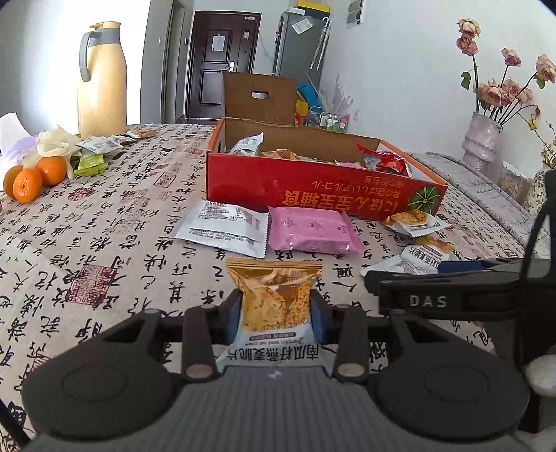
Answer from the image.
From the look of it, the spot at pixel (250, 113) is 114 cm from the camera.
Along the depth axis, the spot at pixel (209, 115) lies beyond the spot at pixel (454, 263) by 410 cm.
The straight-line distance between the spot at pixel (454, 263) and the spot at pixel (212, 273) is 21 cm.
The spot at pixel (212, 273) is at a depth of 21 cm.
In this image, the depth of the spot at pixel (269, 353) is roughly 12 cm.
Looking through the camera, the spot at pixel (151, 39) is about 198 cm away.
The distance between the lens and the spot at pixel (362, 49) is 166 cm.
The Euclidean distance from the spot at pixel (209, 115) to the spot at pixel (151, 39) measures 231 cm.
